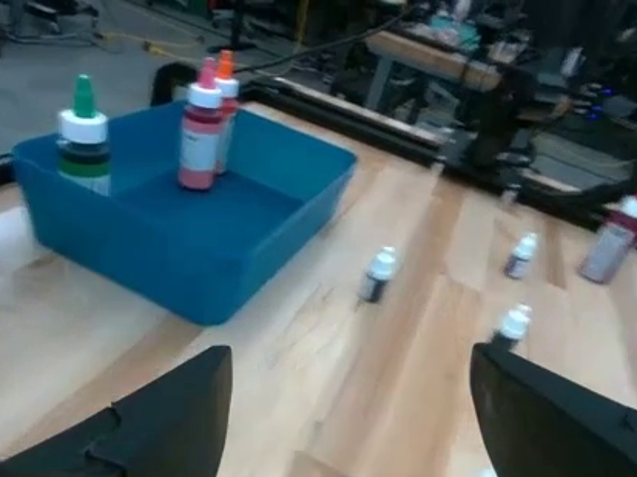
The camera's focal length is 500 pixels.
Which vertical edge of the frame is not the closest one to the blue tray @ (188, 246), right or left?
Right
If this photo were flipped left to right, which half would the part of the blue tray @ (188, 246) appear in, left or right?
Right
